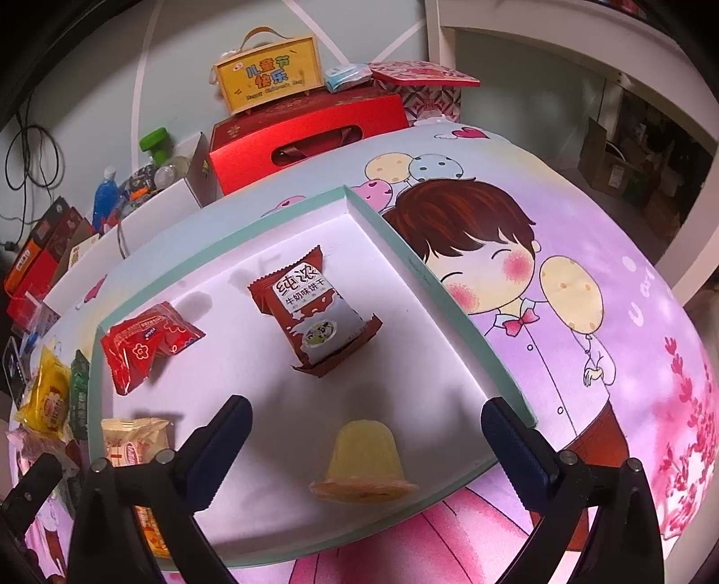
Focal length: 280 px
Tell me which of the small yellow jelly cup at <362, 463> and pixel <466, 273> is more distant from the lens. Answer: Pixel <466, 273>.
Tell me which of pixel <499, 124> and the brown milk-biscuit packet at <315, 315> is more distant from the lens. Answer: Pixel <499, 124>.
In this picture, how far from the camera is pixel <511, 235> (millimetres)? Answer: 194 mm.
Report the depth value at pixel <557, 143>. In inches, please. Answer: 34.7 in.
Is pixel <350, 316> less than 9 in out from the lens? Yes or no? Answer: Yes.
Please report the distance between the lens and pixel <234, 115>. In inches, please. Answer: 17.5 in.
